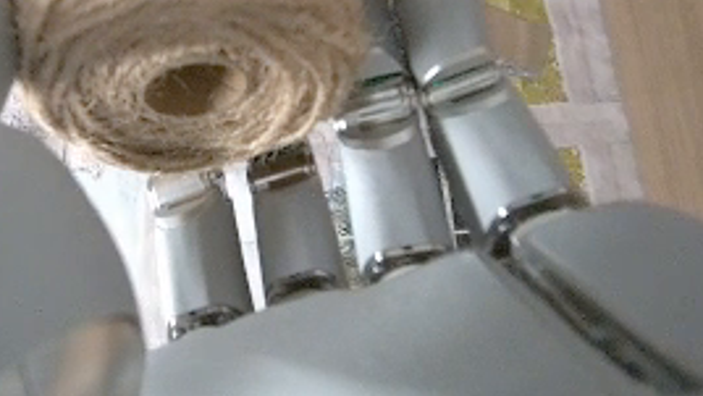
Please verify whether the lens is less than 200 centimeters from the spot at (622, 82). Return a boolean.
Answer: True
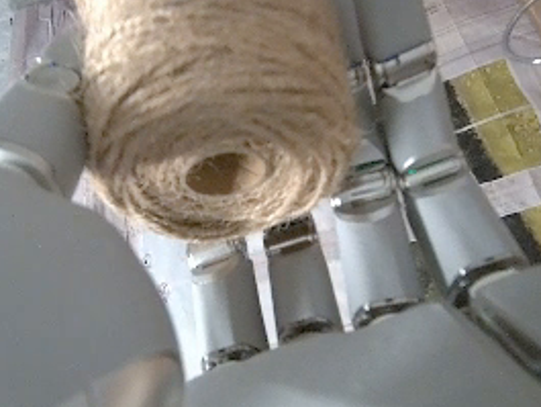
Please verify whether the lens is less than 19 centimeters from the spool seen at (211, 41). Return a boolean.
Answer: True
